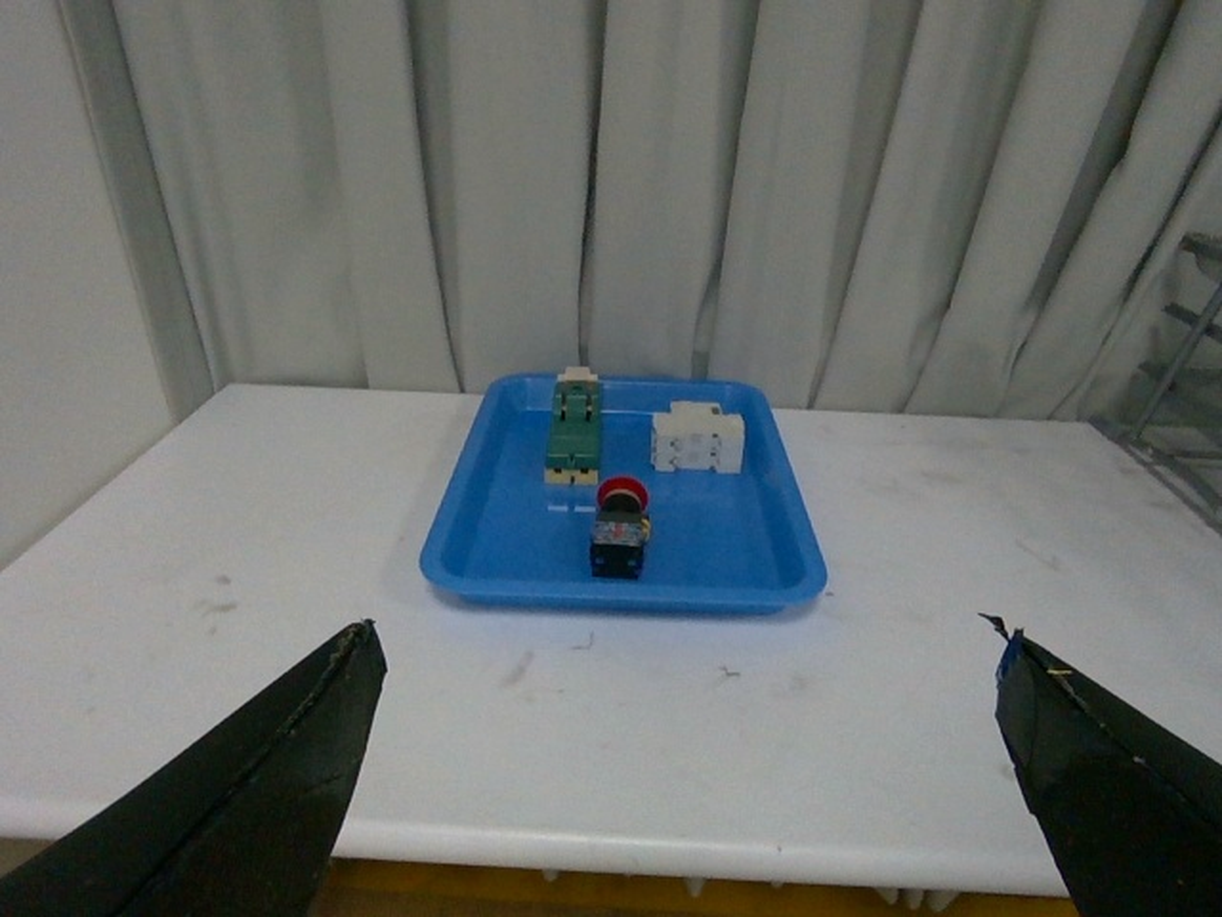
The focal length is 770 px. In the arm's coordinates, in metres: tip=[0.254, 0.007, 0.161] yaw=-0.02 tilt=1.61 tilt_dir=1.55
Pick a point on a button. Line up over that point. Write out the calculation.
Button: pixel (617, 528)
Going straight down, the gripper lands: below the picture
Offset right in the picture ≈ 0.003 m
Offset up in the picture ≈ 0.354 m
Picture right, in the arm's axes = (cos(yaw), sin(yaw)) = (cos(-0.02), sin(-0.02)) = (1.000, -0.020)
Picture up, in the arm's axes = (-sin(yaw), cos(yaw)) = (0.020, 1.000)
Move = offset right × picture right + offset up × picture up = 0.003 × (1.000, -0.020) + 0.354 × (0.020, 1.000) = (0.010, 0.354) m
New position = tip + move = (0.254, 0.007) + (0.010, 0.354) = (0.264, 0.361) m
Distance to move = √(0.010² + 0.354²) = 0.354 m
Lined up to begin with (within 0.02 m)? 0.354 ≥ 0.02, so no
